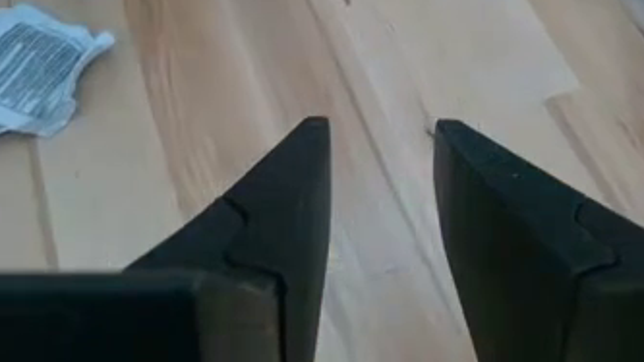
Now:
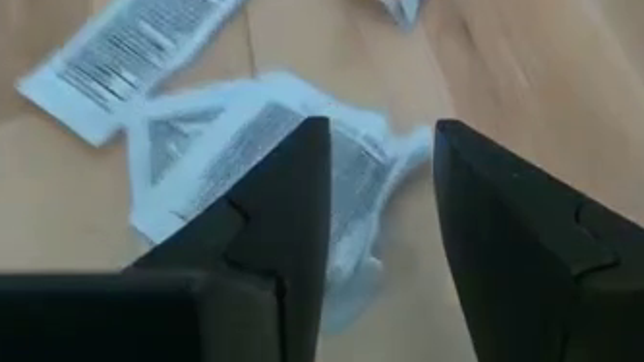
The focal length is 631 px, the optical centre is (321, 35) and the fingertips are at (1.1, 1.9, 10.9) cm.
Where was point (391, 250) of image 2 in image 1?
[81, 96]
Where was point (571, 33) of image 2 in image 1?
out of view
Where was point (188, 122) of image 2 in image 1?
out of view
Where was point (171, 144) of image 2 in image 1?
out of view
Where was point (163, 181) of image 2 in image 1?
out of view
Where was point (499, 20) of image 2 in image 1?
out of view
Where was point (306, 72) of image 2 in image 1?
[42, 4]
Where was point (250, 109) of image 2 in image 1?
[7, 25]
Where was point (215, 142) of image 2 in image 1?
out of view
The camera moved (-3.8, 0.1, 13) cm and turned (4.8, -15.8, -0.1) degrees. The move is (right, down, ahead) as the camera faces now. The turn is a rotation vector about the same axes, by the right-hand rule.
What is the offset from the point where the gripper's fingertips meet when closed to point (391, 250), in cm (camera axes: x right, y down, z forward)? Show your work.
In image 1: (81, 96)
Lens distortion: small
With the camera's turn undone = (81, 96) rotated by (-4.8, 15.8, 0.1) degrees = (264, 144)
Parallax in x = 264 - 391 = -127 px
Pixels from centre = 264 - 321 = -57 px
Depth = (focal length * move right - pixels from centre * move ahead) / parallax = (631 * (-3.8) - (-57) * 13) / (-127) = (-2397.8 - (-741)) / (-127) = -1656.8 / (-127) = 13.0 cm
Right of the camera = (x - centre x) * depth / focal length = (391 - 321) * 13.0 / 631 = 1.4 cm
Down from the camera = (y - centre y) * depth / focal length = (250 - 35) * 13.0 / 631 = 4.4 cm
Offset = (right, down, depth) - fingertips = (1.4, 4.4, 13.0) - (1.1, 1.9, 10.9) = (0.3, 2.5, 2.1) cm
Is that point where the fingertips would close? no
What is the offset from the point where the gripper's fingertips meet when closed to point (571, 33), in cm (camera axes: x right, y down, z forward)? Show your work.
In image 1: out of view, so can't triangulate
Depth ~ 15.6 cm
Right of the camera = (x - centre x) * depth / focal length = (571 - 321) * 15.6 / 631 = 6.2 cm
Down from the camera = (y - centre y) * depth / focal length = (33 - 35) * 15.6 / 631 = 0.0 cm
Offset = (right, down, depth) - fingertips = (6.2, 0.0, 15.6) - (1.1, 1.9, 10.9) = (5.1, -1.9, 4.7) cm
Is that point where the fingertips would close? no
